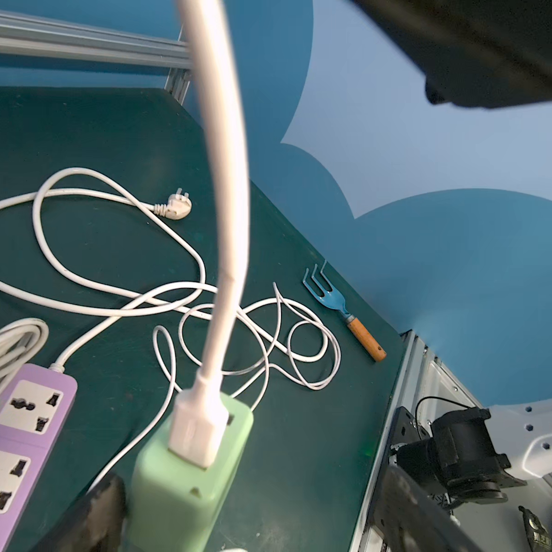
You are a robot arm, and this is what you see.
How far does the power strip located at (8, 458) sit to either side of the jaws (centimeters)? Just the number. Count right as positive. -17.2
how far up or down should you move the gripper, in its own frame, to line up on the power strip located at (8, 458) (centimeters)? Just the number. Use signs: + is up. -10.2
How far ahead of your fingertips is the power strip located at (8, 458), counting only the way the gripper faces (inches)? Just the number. 3.3
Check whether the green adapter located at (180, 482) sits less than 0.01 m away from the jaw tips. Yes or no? No.
